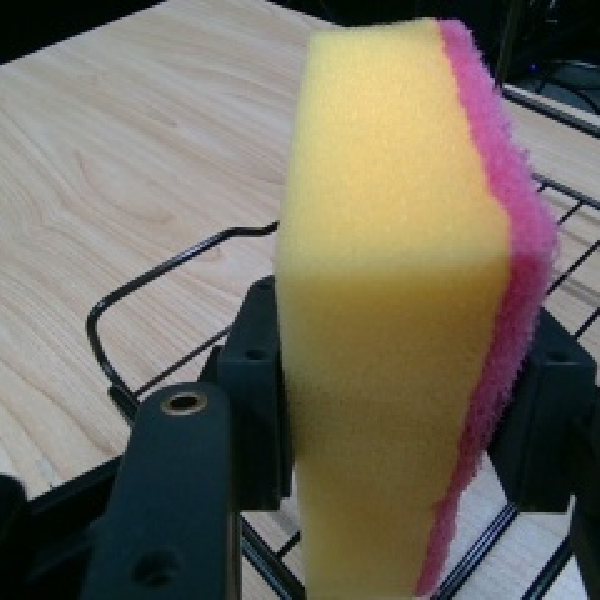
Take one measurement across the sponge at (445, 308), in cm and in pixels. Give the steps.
True span ≈ 3.0 cm
Endpoints: (278, 308), (538, 308)
Span in pixels = 538 - 278 = 260 px
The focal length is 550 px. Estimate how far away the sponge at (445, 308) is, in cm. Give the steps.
Distance from the camera = focal length × true span / span in pixels = 550 × 3.0 / 260 = 6.3 cm
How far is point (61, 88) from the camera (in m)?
0.39
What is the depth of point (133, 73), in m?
0.40
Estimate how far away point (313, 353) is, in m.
0.07
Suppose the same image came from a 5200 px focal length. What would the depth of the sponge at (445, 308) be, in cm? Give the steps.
Distance from the camera = focal length × true span / span in pixels = 5200 × 3.0 / 260 = 60.0 cm
